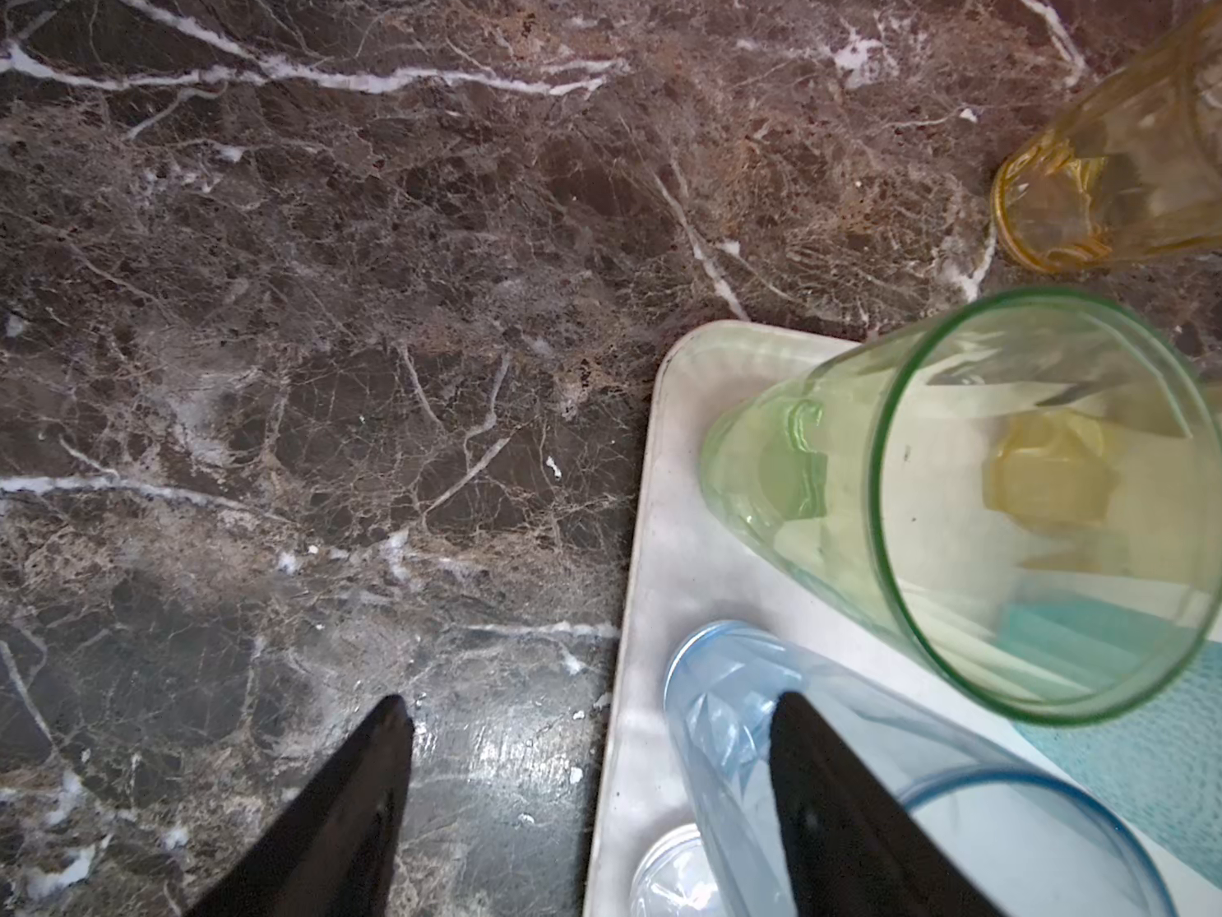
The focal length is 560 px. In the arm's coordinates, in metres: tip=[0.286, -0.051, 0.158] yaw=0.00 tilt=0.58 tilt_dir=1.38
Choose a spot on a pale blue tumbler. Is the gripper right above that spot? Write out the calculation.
Pale blue tumbler: at (1076, 873)
Going straight down, the gripper lands at: (537, 569)
Error right in the picture ≈ 0.111 m
Error up in the picture ≈ -0.042 m
Picture right, in the arm's axes = (cos(yaw), sin(yaw)) = (cos(0.00), sin(0.00)) = (1.000, 0.000)
Picture up, in the arm's axes = (-sin(yaw), cos(yaw)) = (0.000, 1.000)
Move = error right · picture right + error up · picture up = 0.111 · (1.000, 0.000) + (-0.042) · (0.000, 1.000) = (0.111, -0.042) m
Target = tip + move = (0.286, -0.051) + (0.111, -0.042) = (0.397, -0.093) m
Length of the move = √(0.111² + (-0.042)²) = 0.119 m
Lined up (within 0.02 m)? 0.119 ≥ 0.02, so no
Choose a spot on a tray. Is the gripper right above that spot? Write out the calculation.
Tray: at (697, 579)
Going straight down, the gripper lands at: (537, 569)
Error right in the picture ≈ 0.070 m
Error up in the picture ≈ -0.005 m
Picture right, in the arm's axes = (cos(yaw), sin(yaw)) = (cos(0.00), sin(0.00)) = (1.000, 0.000)
Picture up, in the arm's axes = (-sin(yaw), cos(yaw)) = (0.000, 1.000)
Move = error right · picture right + error up · picture up = 0.070 · (1.000, 0.000) + (-0.005) · (0.000, 1.000) = (0.070, -0.005) m
Target = tip + move = (0.286, -0.051) + (0.070, -0.005) = (0.356, -0.056) m
Length of the move = √(0.070² + (-0.005)²) = 0.070 m
Lined up (within 0.02 m)? 0.070 ≥ 0.02, so no
